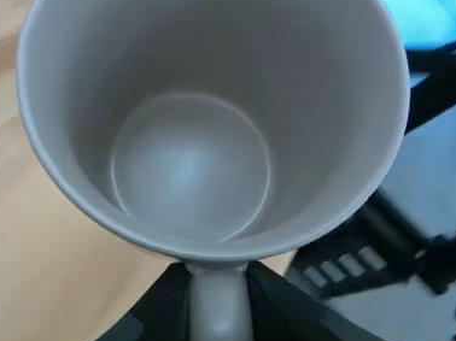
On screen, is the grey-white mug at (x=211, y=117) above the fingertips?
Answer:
yes
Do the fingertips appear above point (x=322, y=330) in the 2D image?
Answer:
yes
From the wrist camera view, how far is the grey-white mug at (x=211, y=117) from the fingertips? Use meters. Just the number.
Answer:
0.066
